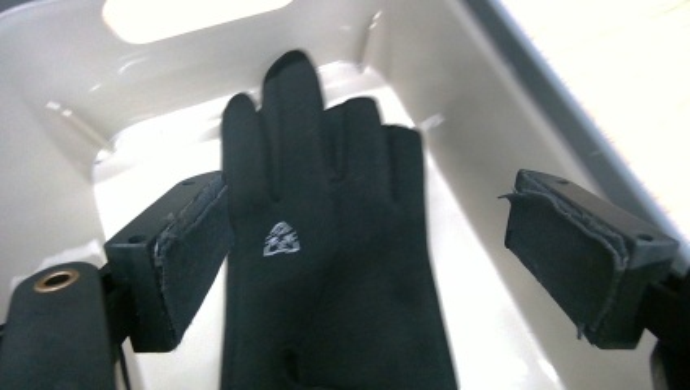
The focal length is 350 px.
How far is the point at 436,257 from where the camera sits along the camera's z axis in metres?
0.18

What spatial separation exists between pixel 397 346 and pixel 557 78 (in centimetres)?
12.7

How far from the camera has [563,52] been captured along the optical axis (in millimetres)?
247

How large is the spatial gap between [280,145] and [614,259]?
0.15m

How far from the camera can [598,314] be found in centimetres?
7.0

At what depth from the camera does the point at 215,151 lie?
19.2cm

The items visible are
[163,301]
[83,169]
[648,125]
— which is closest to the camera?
[163,301]

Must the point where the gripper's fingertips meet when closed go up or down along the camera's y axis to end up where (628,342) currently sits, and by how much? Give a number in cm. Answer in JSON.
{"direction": "down", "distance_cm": 2.7}

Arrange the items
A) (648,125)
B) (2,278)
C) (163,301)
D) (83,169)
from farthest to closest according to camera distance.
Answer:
(648,125) > (83,169) > (2,278) > (163,301)

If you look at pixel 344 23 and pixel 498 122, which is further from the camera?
pixel 344 23

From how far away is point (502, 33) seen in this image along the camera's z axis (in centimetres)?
13.3

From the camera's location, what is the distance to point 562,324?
164 millimetres

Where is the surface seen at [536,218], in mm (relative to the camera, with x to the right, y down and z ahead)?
(48, 6, 88)

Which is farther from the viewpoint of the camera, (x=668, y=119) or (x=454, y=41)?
(x=668, y=119)

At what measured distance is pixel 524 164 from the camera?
0.15m

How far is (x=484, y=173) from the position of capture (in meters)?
0.17

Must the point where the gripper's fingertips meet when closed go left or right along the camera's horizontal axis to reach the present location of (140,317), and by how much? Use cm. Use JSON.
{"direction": "left", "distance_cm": 5.0}

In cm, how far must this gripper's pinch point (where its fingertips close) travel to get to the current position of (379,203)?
7.3

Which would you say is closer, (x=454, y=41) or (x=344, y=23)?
(x=454, y=41)

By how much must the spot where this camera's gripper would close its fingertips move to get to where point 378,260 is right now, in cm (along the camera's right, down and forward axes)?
(0.7, 3.1, 6.4)

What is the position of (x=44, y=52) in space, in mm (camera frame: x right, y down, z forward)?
(-121, -58, 141)

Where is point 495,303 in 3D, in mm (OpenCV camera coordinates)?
(75, 54, 177)

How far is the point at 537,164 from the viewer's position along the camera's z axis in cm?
13.9

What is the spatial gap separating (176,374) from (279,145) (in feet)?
0.39

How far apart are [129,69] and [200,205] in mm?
121

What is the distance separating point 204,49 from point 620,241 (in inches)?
7.07
